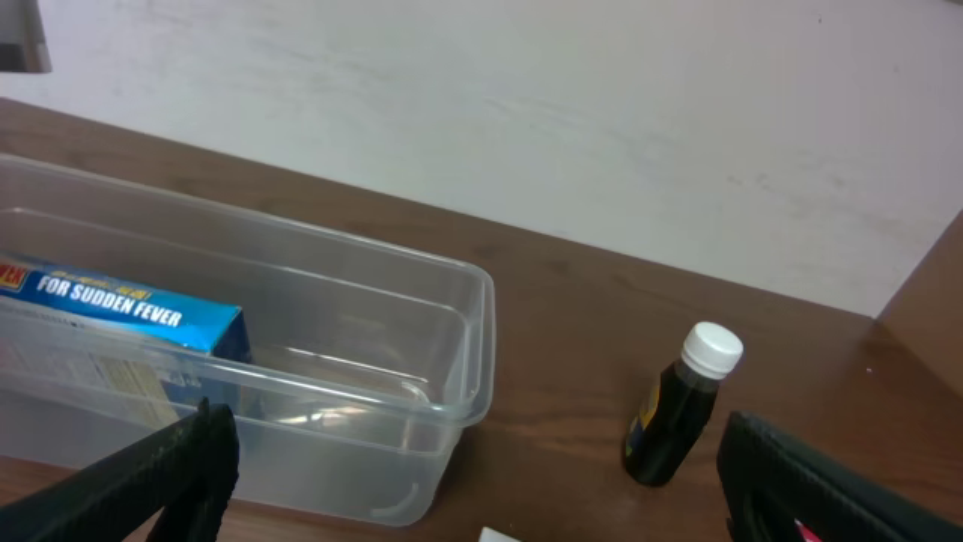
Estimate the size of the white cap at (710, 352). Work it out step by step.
Actual size ≈ 3.0 cm
Edge pixels: (700, 374), (723, 328)
Apparent size = √((723 − 700)² + (374 − 328)²) = 51 px
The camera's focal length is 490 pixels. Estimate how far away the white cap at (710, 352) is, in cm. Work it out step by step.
Depth = focal length × actual size / apparent size = 490 × 3.0 / 51 = 28.8 cm
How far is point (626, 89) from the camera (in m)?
0.535
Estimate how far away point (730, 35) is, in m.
0.506
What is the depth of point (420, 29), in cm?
51.4
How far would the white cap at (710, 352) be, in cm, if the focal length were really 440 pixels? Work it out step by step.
Depth = focal length × actual size / apparent size = 440 × 3.0 / 51 = 25.9 cm
